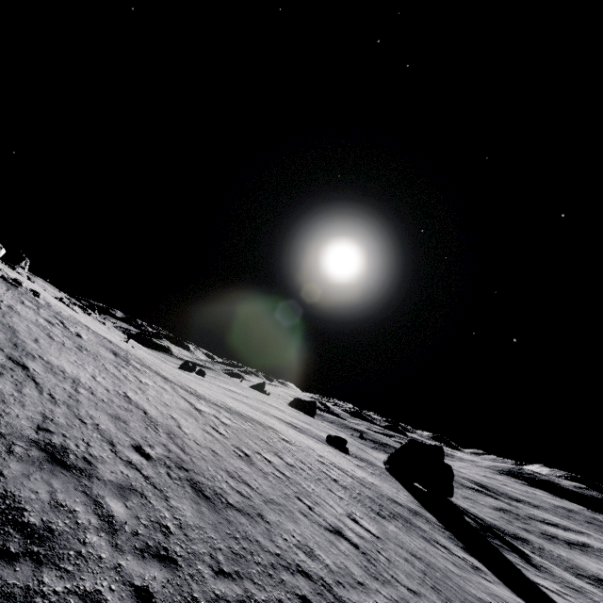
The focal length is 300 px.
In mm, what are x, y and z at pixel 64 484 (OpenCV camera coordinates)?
(-5259, 4067, 6691)

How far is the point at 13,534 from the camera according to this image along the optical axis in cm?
506

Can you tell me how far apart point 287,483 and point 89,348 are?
551 inches

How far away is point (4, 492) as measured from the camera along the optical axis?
5723 mm

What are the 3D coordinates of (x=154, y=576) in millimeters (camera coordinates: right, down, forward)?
(-2768, 5188, 5695)

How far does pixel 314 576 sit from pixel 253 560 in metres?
2.05

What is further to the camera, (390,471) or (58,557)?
(390,471)

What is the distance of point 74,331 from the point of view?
65.1 ft

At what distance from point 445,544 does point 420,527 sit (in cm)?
167

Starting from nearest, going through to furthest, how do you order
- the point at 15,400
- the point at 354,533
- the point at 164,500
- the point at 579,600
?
the point at 164,500 < the point at 15,400 < the point at 354,533 < the point at 579,600

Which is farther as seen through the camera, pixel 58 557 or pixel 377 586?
pixel 377 586

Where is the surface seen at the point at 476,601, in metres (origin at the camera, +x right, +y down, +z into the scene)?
(7.83, 13.45, 13.52)

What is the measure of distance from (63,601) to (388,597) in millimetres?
9380

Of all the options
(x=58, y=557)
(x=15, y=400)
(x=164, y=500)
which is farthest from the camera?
(x=15, y=400)

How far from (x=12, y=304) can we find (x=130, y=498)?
15796mm

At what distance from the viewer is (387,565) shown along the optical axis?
38.3 feet

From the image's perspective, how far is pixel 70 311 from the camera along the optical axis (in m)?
27.6

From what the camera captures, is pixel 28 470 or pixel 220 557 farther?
pixel 220 557

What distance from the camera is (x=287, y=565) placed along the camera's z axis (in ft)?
27.1

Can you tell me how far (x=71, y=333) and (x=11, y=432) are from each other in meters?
13.6

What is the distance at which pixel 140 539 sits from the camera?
21.0 feet

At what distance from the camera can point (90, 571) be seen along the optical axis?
5160 mm

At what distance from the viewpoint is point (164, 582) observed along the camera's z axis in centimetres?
572
